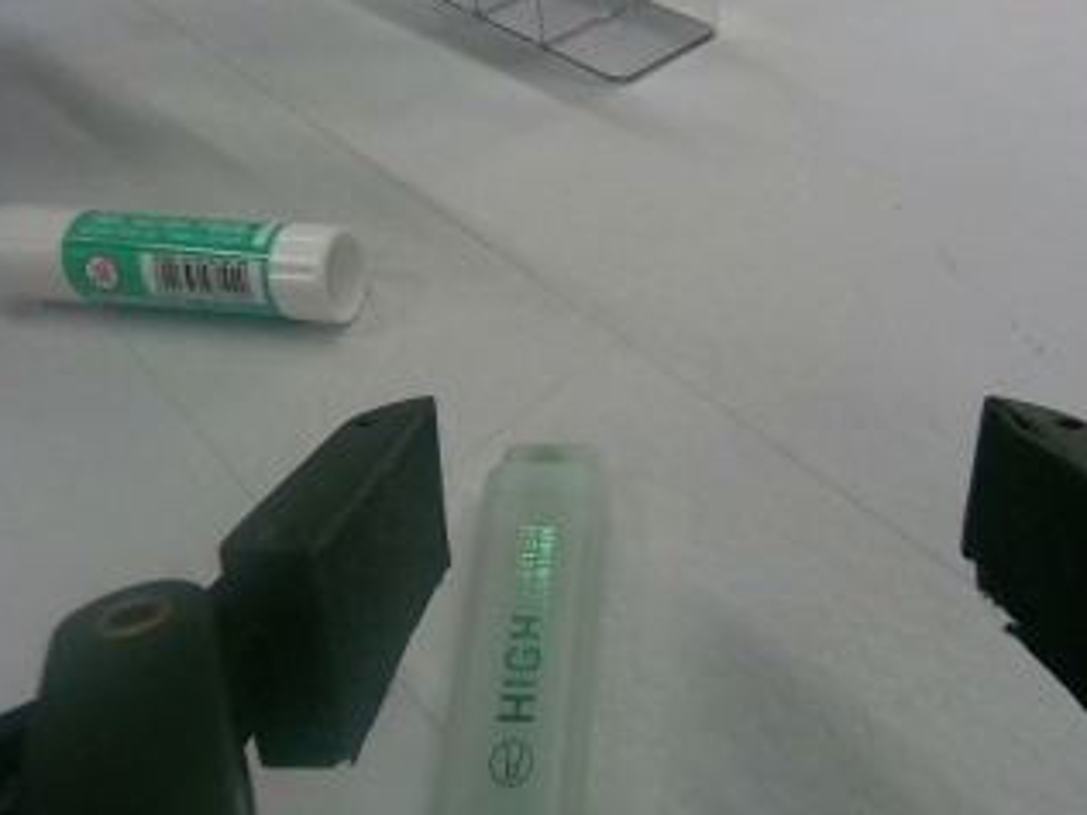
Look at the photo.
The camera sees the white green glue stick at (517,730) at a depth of 0.122 meters.
